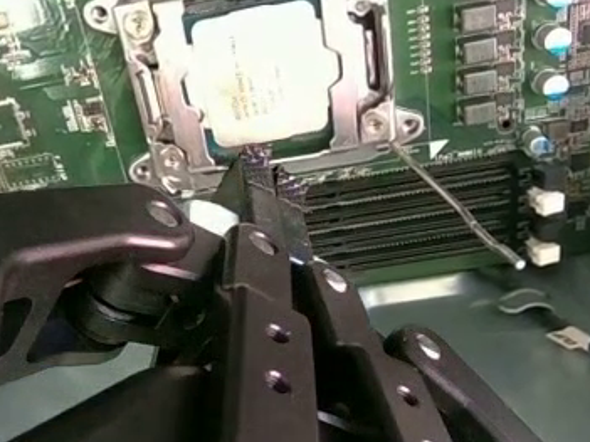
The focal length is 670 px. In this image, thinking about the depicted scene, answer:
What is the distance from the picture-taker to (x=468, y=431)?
0.348 feet

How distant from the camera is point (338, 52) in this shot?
8.45 inches

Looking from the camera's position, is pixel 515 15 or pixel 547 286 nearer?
pixel 515 15

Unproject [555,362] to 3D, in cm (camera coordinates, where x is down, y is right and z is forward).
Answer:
(4.5, 8.2, 22.2)

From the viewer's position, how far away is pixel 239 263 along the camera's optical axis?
10.8 centimetres

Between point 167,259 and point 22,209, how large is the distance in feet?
0.083

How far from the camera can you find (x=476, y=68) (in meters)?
0.225

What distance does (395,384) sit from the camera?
0.097 meters

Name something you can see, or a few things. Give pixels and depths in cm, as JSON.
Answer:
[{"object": "metal-framed socket", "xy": [379, 52], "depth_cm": 21.9}]

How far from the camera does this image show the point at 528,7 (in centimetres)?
21.9

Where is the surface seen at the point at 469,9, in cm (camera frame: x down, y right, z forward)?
(-6.4, 5.2, 21.2)

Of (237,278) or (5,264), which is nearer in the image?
(5,264)

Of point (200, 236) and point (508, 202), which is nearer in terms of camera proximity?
point (200, 236)

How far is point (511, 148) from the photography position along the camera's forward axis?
0.242 meters

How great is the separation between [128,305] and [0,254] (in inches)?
1.13

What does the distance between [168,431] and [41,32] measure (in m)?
0.173

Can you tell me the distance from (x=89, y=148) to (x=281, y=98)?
0.229 feet

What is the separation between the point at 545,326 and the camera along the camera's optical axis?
23.8 cm
